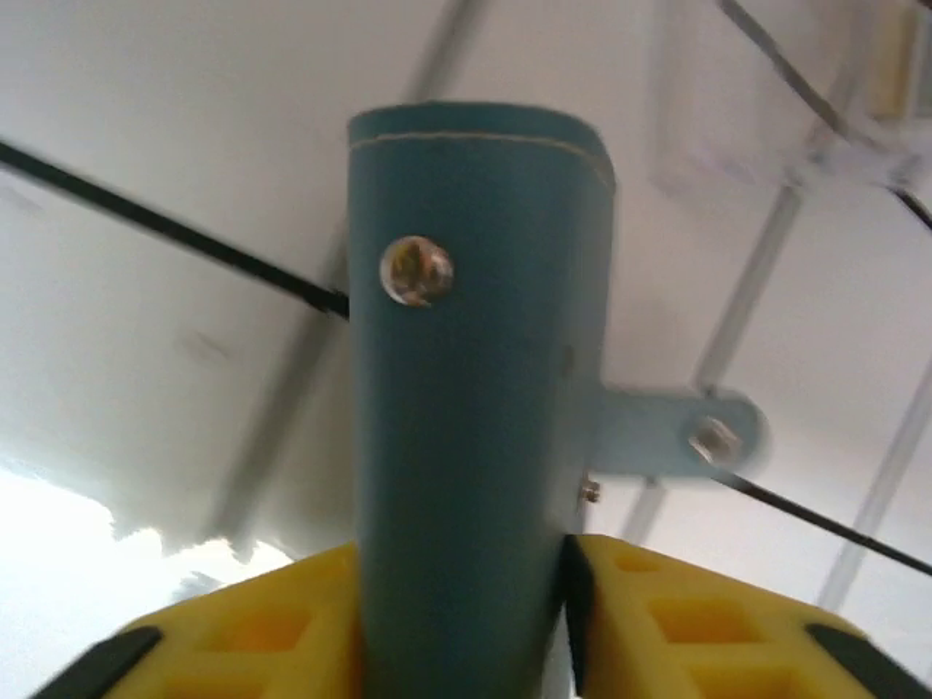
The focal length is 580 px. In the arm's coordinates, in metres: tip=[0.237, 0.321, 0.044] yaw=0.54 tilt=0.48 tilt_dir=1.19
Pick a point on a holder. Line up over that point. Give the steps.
Holder: pixel (466, 364)
Going straight down, the gripper lands at: (478, 567)
Error right in the image ≈ -0.011 m
Error up in the image ≈ 0.039 m
Image right, in the arm's axes = (cos(yaw), sin(yaw)) = (cos(0.54), sin(0.54)) = (0.858, 0.514)
Image up, in the arm's axes = (-sin(yaw), cos(yaw)) = (-0.514, 0.858)
Move = error right × image right + error up × image up = -0.011 × (0.858, 0.514) + 0.039 × (-0.514, 0.858) = (-0.029, 0.028) m
Goal = tip + move = (0.237, 0.321) + (-0.029, 0.028) = (0.208, 0.349) m
Distance to move = √((-0.029)² + 0.028²) = 0.040 m
Already lined up (within 0.02 m)? 0.040 ≥ 0.02, so no
